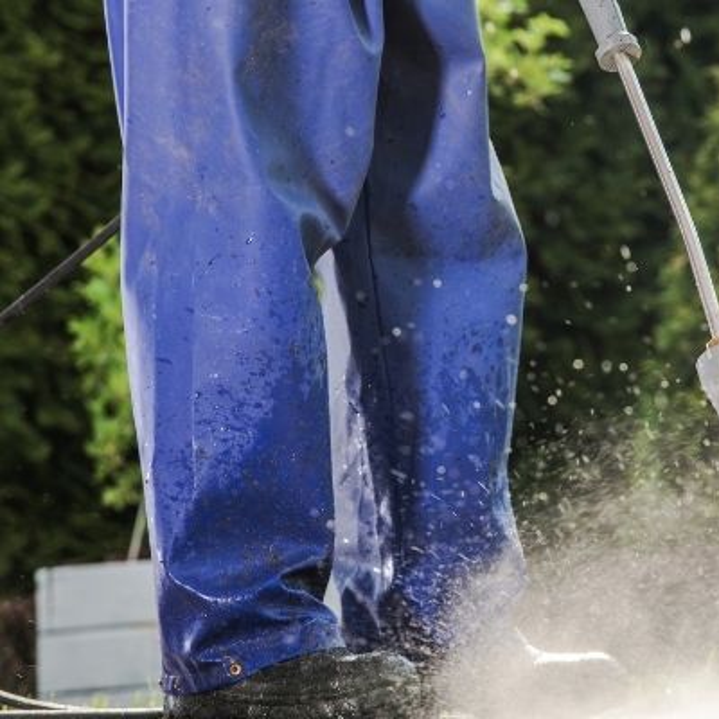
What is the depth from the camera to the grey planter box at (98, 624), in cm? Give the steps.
Edge pixels: (100, 562), (100, 705)
True size across the view ≈ 26.5 cm
Apparent size = 705 − 562 = 143 px
Focal length ≈ 4130 px
Distance from the camera = focal length × true size ÷ apparent size = 4130 × 26.5 ÷ 143 = 765.3 cm
